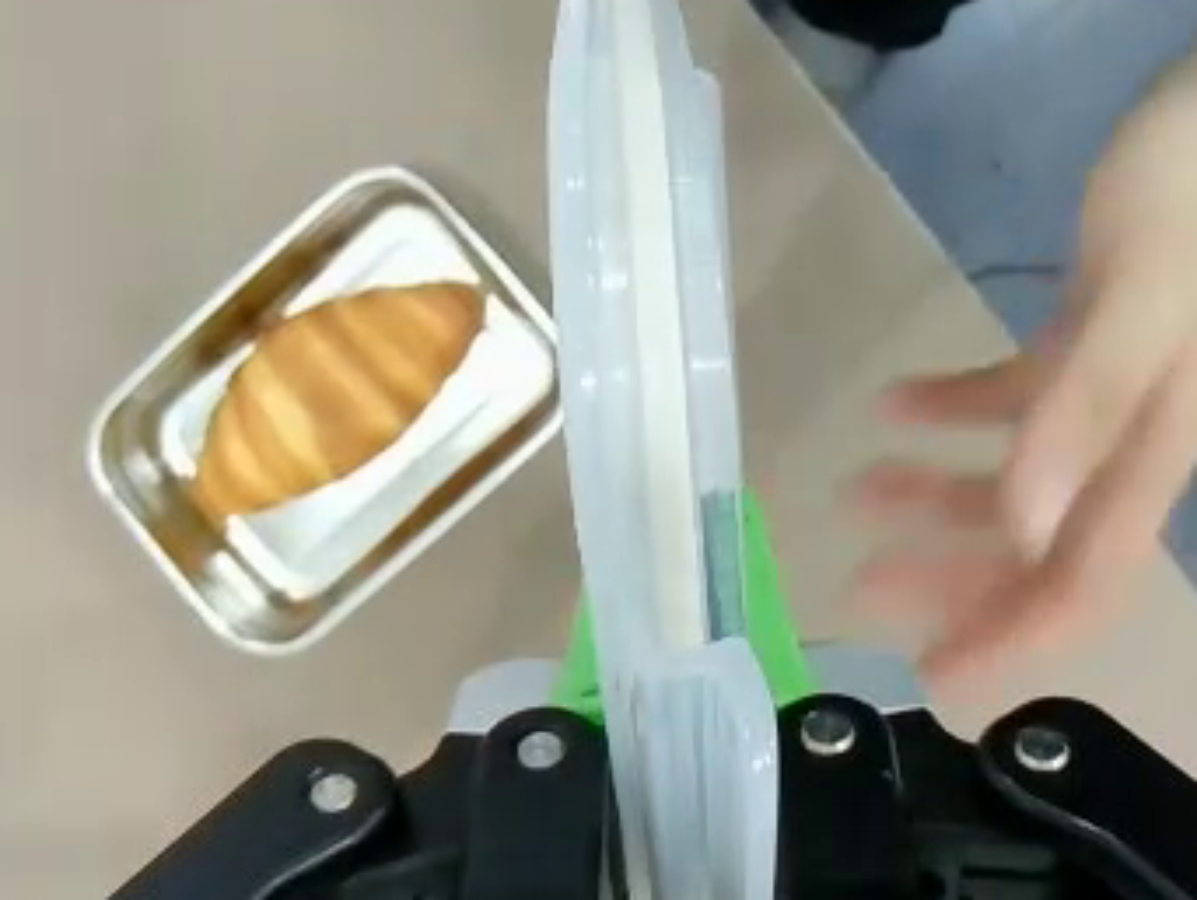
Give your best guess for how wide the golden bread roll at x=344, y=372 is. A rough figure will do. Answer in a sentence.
It's about 65 mm across.

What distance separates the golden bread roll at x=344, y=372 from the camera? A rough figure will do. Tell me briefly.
Depth: 490 mm.

